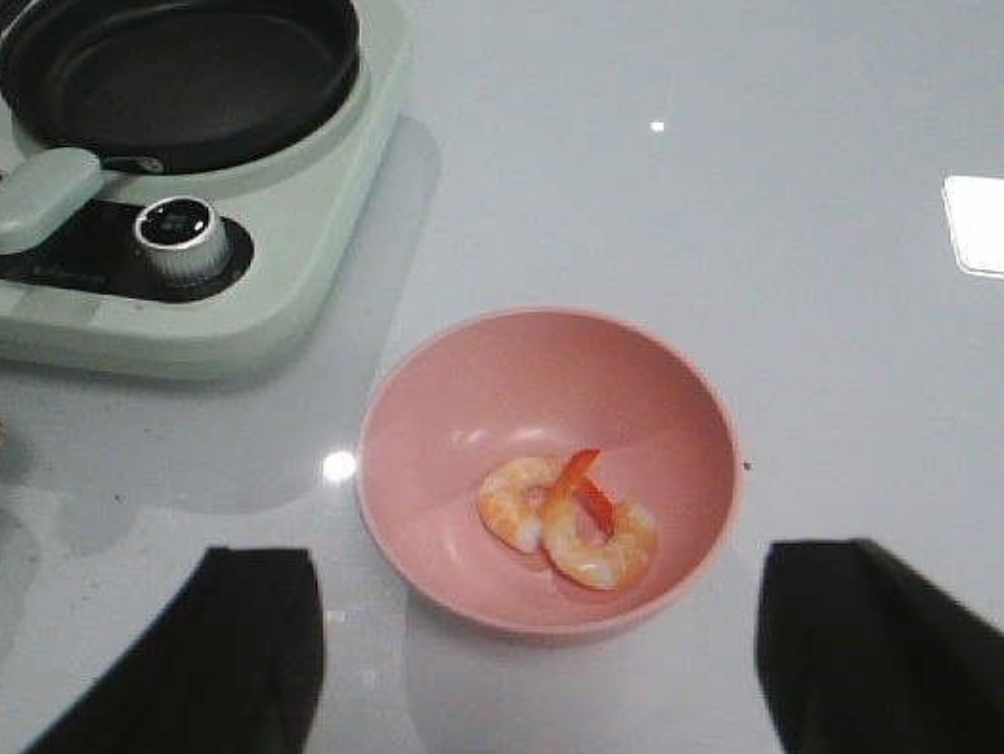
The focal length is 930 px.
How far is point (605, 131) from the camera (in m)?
0.530
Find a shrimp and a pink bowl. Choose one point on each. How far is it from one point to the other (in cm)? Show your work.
Shrimp: pixel (616, 563), depth ≈ 34.3 cm
Pink bowl: pixel (536, 379), depth ≈ 37.5 cm
Difference in the image plane ≈ 7.3 cm
Depth difference = 37.5 - 34.3 = 3.2 cm
Total distance = √(difference in the image plane² + depth difference²) = √(7.3² + 3.2²) = 8.0 cm
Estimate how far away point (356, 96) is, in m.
0.446
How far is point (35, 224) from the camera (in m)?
0.339
